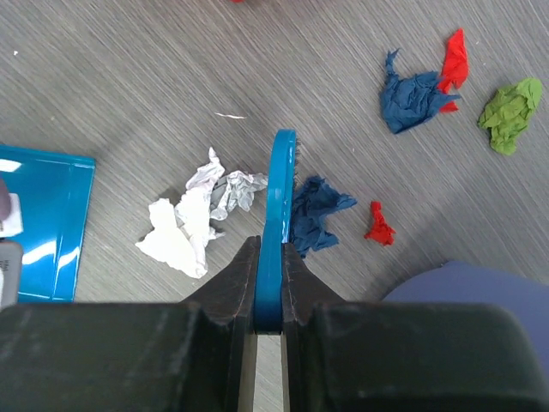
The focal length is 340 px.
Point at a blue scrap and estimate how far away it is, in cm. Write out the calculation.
Location: (413, 100)
Opposite edges: (386, 62), (429, 119)
Size in the image = sqrt((429 - 386)^2 + (119 - 62)^2) = 71 px
Real size ≈ 6.2 cm
Depth = focal length * real size / size in the image = 340 * 6.2 / 71 = 29.7 cm
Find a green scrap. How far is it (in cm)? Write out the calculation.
Location: (506, 115)
Opposite edges: (491, 101), (528, 121)
Size in the image = sqrt((528 - 491)^2 + (121 - 101)^2) = 42 px
Real size ≈ 3.7 cm
Depth = focal length * real size / size in the image = 340 * 3.7 / 42 = 30.0 cm
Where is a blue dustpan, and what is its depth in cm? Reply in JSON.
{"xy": [52, 182], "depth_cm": 25.6}
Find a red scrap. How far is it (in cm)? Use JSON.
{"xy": [382, 232], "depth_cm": 30.8}
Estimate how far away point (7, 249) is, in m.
0.17
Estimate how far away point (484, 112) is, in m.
0.32
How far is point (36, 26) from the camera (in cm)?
23.9
